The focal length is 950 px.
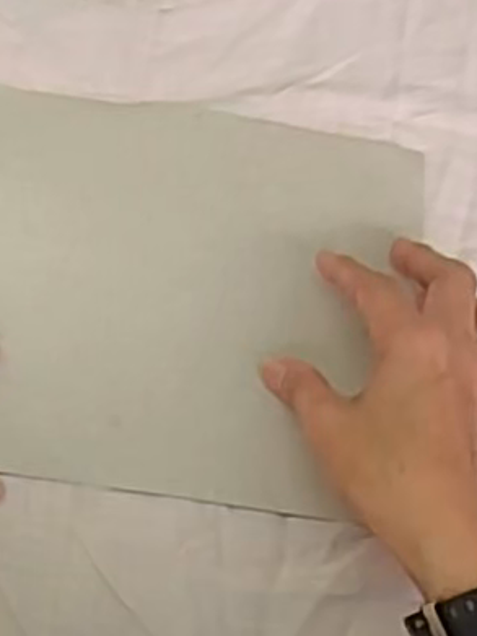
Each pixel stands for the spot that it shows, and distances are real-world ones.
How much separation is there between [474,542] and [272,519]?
0.372ft

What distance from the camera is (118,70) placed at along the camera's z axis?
51.4 cm

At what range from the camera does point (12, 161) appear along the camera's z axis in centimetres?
48.3

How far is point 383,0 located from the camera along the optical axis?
54.9cm

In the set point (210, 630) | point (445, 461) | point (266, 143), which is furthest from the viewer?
point (266, 143)

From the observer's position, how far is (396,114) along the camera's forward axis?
1.718ft

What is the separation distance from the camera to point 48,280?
18.13 inches

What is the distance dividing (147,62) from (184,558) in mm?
262

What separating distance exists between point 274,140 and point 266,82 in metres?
0.037

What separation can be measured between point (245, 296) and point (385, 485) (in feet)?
0.457

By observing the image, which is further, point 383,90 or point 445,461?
point 383,90

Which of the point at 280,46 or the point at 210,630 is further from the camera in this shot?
the point at 280,46

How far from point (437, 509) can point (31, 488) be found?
18.5 cm

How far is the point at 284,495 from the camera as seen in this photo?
0.440 meters

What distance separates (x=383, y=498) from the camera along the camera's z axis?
36.8cm

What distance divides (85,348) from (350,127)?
185 millimetres

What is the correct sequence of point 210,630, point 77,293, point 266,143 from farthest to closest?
point 266,143 > point 77,293 > point 210,630

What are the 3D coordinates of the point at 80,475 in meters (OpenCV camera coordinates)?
(-0.074, 0.073, 0.432)

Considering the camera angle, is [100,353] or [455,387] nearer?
[455,387]

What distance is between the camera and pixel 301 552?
43.3 cm

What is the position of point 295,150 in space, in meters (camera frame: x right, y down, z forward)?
(0.028, -0.085, 0.508)

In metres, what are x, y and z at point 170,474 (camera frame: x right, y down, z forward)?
(-0.032, 0.073, 0.435)

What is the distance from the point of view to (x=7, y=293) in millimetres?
458
